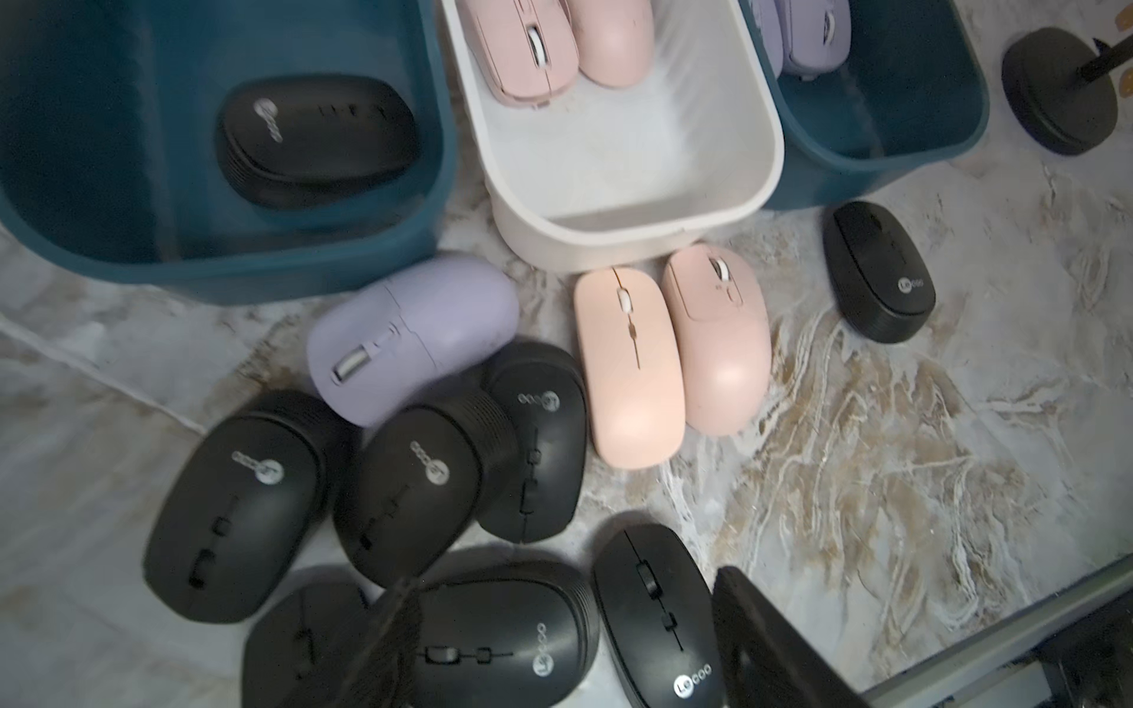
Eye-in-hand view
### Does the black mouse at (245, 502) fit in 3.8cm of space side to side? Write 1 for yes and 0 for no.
0

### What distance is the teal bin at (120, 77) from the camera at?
Maybe 19.8cm.

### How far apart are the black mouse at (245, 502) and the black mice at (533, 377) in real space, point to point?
They're about 13.2cm apart.

